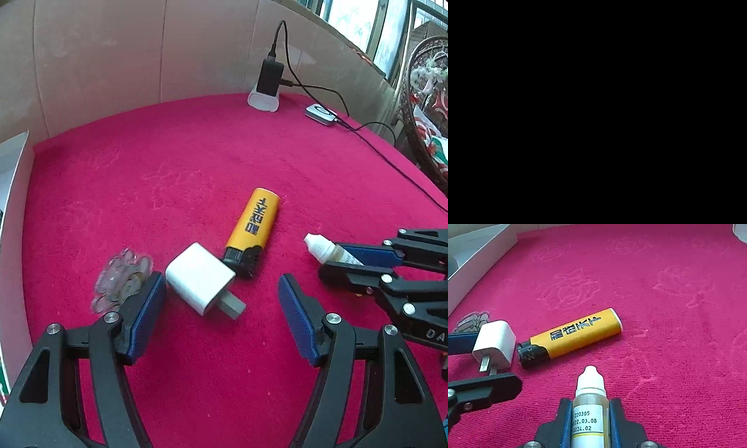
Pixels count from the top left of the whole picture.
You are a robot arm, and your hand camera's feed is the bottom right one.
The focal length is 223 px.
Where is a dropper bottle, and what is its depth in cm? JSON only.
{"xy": [590, 427], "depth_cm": 10.3}
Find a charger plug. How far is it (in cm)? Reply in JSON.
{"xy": [495, 344], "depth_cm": 14.8}
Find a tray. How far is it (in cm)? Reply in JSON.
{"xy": [477, 261], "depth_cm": 26.2}
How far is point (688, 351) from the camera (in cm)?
14.6
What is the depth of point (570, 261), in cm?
26.0
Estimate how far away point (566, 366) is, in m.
0.158
